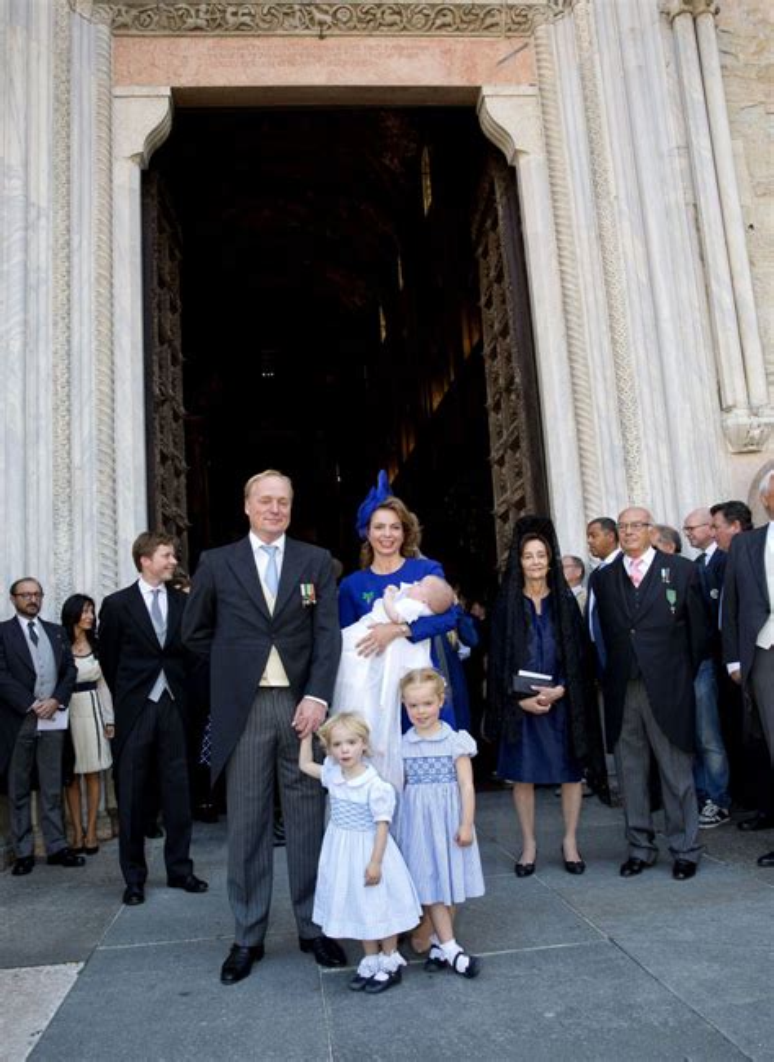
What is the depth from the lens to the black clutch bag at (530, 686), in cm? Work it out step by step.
Edge pixels: (512, 684), (554, 684)
Actual span across the view ≈ 22.9 cm
Apparent span = 554 - 512 = 42 px
Focal length ≈ 920 px
Distance from the camera = focal length × actual span / apparent span = 920 × 22.9 / 42 = 501.6 cm
